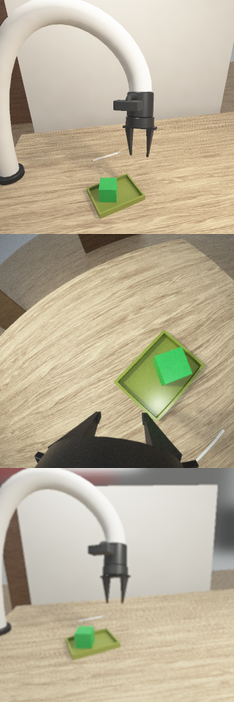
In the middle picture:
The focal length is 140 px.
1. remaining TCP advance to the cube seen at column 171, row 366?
7.6 cm
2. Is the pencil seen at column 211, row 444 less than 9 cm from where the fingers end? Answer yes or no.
no
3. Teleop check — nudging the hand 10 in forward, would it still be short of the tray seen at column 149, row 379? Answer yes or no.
no
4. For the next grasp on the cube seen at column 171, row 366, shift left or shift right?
right
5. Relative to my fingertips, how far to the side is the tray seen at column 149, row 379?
right 4.3 cm
